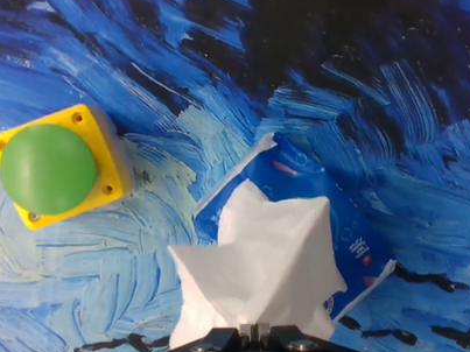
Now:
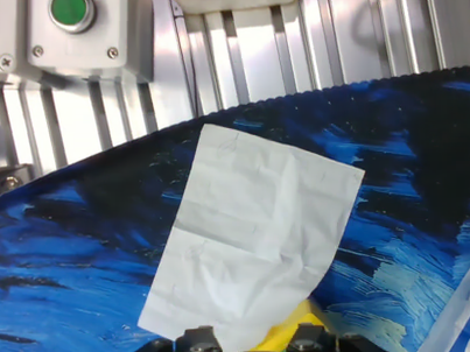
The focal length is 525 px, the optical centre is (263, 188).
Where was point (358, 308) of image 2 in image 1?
[155, 143]
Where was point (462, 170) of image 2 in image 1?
[291, 36]
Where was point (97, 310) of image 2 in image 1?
out of view
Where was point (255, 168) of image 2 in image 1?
out of view
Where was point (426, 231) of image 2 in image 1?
[241, 85]
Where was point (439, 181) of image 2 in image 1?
[266, 39]
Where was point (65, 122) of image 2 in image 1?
out of view
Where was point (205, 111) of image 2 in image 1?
out of view
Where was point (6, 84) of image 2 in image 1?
out of view
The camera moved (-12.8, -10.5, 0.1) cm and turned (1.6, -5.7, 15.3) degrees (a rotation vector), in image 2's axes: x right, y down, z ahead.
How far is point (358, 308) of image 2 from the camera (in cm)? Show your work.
Match in image 1: (155, 143)
Lens distortion: small
Corrected for the turn = (155, 143) rotated by (-1.6, 5.7, -15.3) degrees = (202, 181)
Shift in x = 202 - 358 = -156 px
Pixels from centre = 202 - 263 = -61 px
Depth = (focal length * move right - pixels from centre * move ahead) / shift = (525 * (-12.8) - (-61) * 0.1) / (-156) = (-6720 - (-6.1)) / (-156) = -6713.9 / (-156) = 43.0 cm
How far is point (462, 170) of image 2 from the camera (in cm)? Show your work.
Match in image 1: (291, 36)
Lens distortion: small
Corrected for the turn = (291, 36) rotated by (-1.6, 5.7, -15.3) degrees = (303, 42)
Shift in x = 303 - 462 = -159 px
Pixels from centre = 303 - 263 = 40 px
Depth = (focal length * move right - pixels from centre * move ahead) / shift = (525 * (-12.8) - 40 * 0.1) / (-159) = (-6720 - 4) / (-159) = -6724 / (-159) = 42.3 cm
